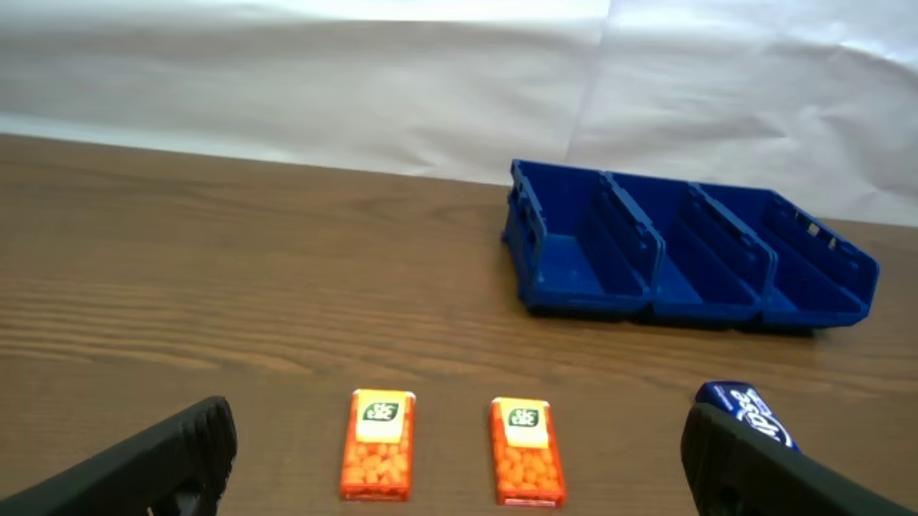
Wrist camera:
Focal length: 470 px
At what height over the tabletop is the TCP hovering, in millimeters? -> 163 millimetres
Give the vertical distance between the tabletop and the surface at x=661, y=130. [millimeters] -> 98 millimetres
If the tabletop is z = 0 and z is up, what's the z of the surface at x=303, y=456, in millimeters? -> 0 millimetres
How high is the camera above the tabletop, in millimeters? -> 245 millimetres
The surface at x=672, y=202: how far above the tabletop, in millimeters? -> 57 millimetres
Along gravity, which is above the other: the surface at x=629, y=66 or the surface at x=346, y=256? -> The surface at x=629, y=66
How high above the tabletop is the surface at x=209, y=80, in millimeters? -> 94 millimetres
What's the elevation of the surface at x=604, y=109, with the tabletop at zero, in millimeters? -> 116 millimetres
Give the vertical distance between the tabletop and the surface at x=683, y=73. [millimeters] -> 169 millimetres
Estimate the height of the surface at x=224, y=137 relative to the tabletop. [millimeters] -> 26 millimetres
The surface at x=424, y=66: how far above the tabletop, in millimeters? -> 139 millimetres
